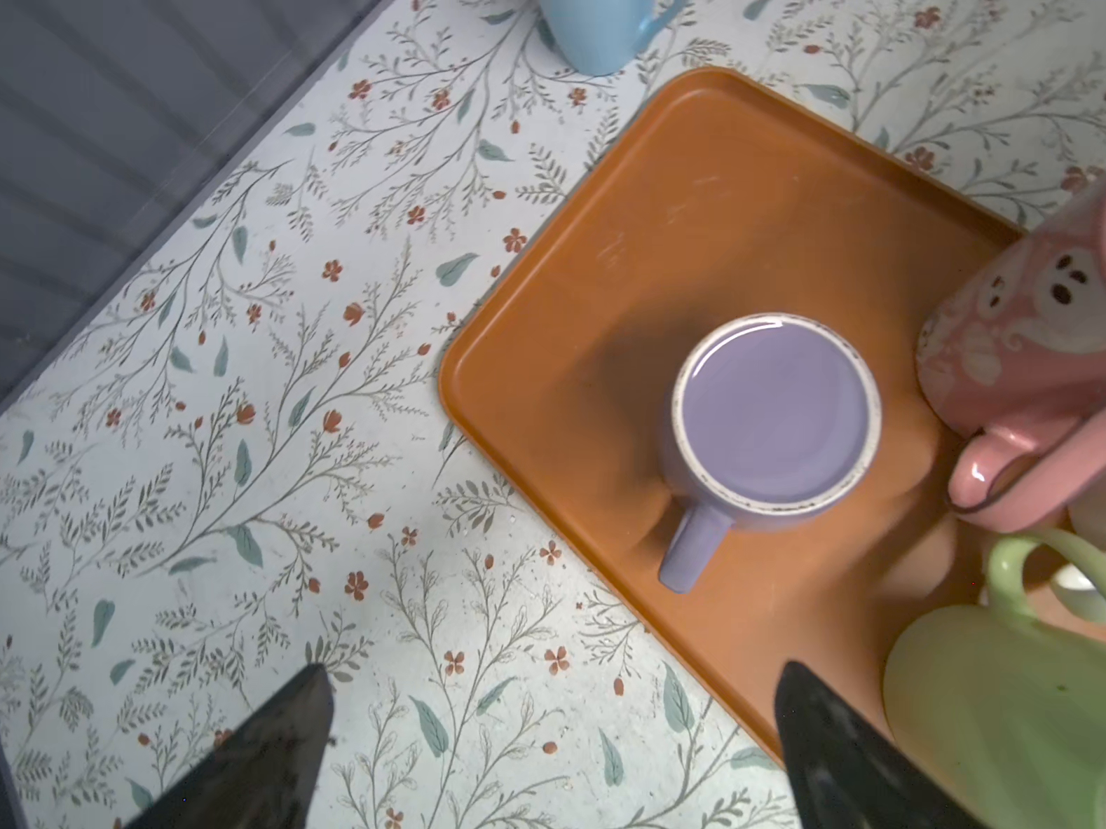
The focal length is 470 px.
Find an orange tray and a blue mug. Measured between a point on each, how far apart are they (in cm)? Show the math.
Orange tray: at (736, 211), depth ≈ 28.6 cm
Blue mug: at (601, 30), depth ≈ 29.0 cm
Offset in the image plane ≈ 13.4 cm
Depth offset = 29.0 − 28.6 = 0.4 cm
Total distance = √(offset in the image plane² + depth offset²) = √(13.4² + 0.4²) = 13.4 cm
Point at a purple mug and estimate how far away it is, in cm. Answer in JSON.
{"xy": [769, 448], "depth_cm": 17.9}
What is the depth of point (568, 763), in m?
0.255
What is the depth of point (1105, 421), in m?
0.152
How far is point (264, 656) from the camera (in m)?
0.307
